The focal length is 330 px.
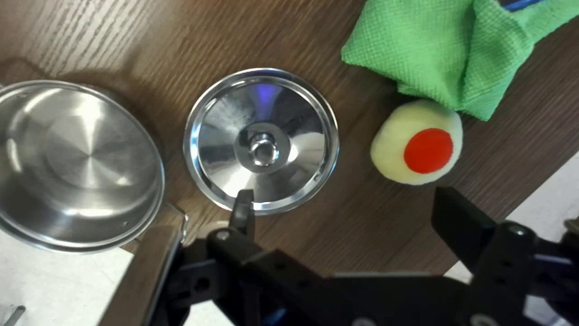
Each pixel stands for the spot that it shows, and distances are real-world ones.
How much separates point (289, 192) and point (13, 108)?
17.0cm

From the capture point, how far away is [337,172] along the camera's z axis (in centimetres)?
23.7

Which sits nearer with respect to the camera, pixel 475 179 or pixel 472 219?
pixel 472 219

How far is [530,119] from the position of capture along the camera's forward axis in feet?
0.760

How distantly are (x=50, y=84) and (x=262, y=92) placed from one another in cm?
11.2

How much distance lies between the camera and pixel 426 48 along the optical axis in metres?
0.175

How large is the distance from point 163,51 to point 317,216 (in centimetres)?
15.3

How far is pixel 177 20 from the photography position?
0.190 m

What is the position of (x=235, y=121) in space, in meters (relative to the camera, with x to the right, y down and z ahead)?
(-0.035, -0.027, 0.211)

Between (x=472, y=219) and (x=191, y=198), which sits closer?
(x=472, y=219)

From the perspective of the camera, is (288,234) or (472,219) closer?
(472,219)

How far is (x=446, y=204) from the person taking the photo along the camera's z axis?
14.6 cm

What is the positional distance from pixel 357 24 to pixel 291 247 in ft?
0.547

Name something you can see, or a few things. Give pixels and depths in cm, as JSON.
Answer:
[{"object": "steel lid", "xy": [261, 141], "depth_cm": 21.6}]

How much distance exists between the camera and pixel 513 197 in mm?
258

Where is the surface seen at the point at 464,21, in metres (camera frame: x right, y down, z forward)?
(0.088, -0.073, 0.169)

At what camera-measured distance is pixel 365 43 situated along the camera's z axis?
6.81 inches

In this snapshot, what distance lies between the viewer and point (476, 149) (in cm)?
23.7
